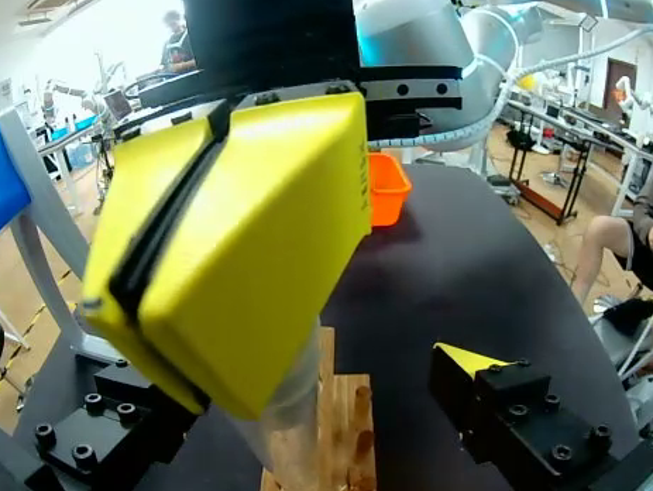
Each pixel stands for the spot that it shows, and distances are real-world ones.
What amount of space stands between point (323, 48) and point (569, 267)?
2.031 meters

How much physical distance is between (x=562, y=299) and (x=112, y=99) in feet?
7.841

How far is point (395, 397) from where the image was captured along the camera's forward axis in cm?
23.8

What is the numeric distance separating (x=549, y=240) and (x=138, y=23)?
6.092 m

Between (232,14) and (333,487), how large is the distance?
0.276m

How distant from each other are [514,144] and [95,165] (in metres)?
5.681

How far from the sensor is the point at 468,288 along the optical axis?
1.112 feet

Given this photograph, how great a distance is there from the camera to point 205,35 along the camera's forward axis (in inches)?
3.48

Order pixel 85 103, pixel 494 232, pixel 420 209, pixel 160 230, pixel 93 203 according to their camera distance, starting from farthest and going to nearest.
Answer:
pixel 93 203
pixel 85 103
pixel 420 209
pixel 494 232
pixel 160 230

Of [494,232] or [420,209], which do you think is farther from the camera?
[420,209]

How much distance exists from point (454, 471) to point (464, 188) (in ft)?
1.677

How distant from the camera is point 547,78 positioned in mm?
2819

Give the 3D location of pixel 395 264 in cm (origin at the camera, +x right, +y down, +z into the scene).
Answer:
(9.0, 2.5, 38.1)

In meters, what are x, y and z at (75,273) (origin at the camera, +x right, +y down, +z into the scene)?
(-0.185, 0.022, 0.163)

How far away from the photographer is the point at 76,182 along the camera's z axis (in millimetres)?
2861

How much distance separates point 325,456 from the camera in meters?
0.185

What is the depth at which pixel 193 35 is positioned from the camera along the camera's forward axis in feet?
0.288

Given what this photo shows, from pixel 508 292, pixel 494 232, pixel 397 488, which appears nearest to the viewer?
pixel 397 488

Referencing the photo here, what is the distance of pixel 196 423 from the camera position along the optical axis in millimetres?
213

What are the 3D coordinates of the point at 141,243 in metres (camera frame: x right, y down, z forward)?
(-0.043, 0.000, 0.060)

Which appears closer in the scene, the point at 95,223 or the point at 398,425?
the point at 398,425

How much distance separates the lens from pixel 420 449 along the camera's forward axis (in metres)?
0.195

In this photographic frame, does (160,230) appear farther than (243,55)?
No
